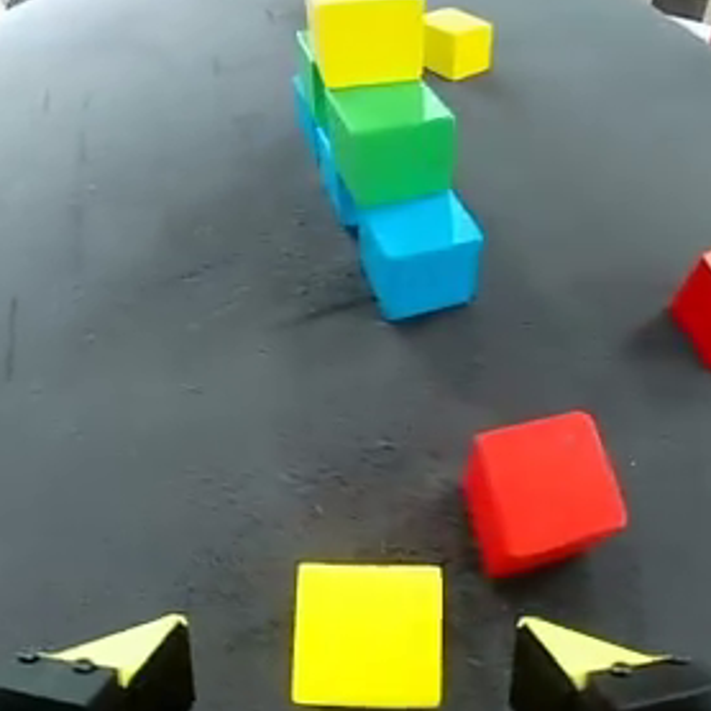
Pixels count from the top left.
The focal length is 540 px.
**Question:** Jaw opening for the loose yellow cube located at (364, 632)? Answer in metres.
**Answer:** Just about 0.031 metres.

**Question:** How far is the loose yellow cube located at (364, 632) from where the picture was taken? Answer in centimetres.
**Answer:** The loose yellow cube located at (364, 632) sits about 10.6 centimetres away.

